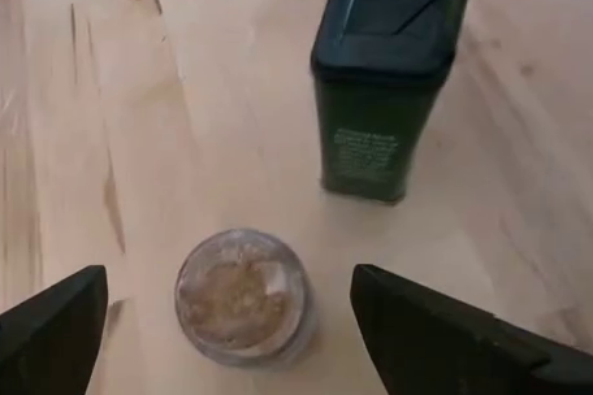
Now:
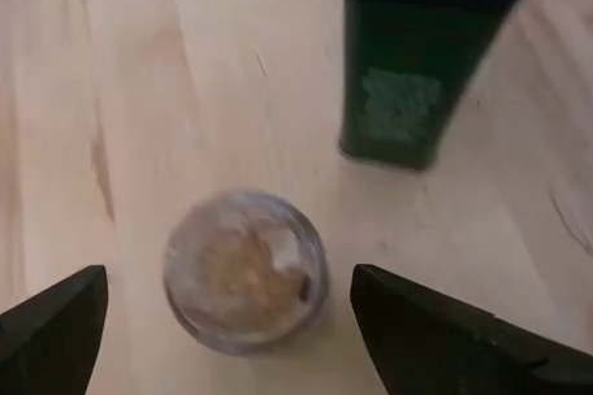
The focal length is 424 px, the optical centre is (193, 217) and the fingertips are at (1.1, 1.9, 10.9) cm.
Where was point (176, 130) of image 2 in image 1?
[179, 171]
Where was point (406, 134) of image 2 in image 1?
[375, 175]
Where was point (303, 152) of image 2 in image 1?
[291, 188]
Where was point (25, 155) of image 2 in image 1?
[42, 196]
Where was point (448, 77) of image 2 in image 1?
[401, 135]
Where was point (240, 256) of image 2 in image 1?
[238, 284]
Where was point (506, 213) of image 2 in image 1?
[465, 238]
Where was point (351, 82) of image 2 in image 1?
[325, 138]
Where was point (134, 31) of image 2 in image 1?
[138, 83]
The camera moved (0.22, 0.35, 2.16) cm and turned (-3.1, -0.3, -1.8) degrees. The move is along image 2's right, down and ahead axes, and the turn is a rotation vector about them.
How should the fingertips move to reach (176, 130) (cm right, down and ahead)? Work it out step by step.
Same point in image 1: (179, 171)
Lens distortion: small
With the camera's turn undone = (179, 171) rotated by (3.1, 0.3, 1.8) degrees = (183, 147)
Disparity in y = 147 − 130 = 17 px
Pixels from centre = 147 − 217 = -70 px
Depth = (focal length × move down − pixels from centre × move ahead) / disparity = (424 × 0.35 − (-70) × 2.16) / 17 = (148.4 − (-151.2)) / 17 = 299.6 / 17 = 17.6 cm
Right of the camera = (x − centre x) × depth / focal length = (176 − 193) × 17.6 / 424 = -0.7 cm
Down from the camera = (y − centre y) × depth / focal length = (130 − 217) × 17.6 / 424 = -3.6 cm
Offset = (right, down, depth) − fingertips = (-0.7, -3.6, 17.6) − (1.1, 1.9, 10.9) = (-1.8, -5.5, 6.7) cm
Is that point where the fingertips would close? no
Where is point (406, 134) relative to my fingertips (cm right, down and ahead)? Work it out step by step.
Same point in image 1: (375, 175)
Lens distortion: small
With the camera's turn undone = (375, 175) rotated by (3.1, 0.3, 1.8) degrees = (380, 157)
Disparity in x = 380 − 406 = -26 px
Pixels from centre = 380 − 193 = 187 px
Depth = (focal length × move right − pixels from centre × move ahead) / disparity = (424 × 0.22 − 187 × 2.16) / (-26) = (93.28 − 403.92) / (-26) = -310.64 / (-26) = 11.9 cm
Right of the camera = (x − centre x) × depth / focal length = (406 − 193) × 11.9 / 424 = 6.0 cm
Down from the camera = (y − centre y) × depth / focal length = (134 − 217) × 11.9 / 424 = -2.3 cm
Offset = (right, down, depth) − fingertips = (6.0, -2.3, 11.9) − (1.1, 1.9, 10.9) = (4.9, -4.2, 1.0) cm
Is that point where the fingertips would close? no
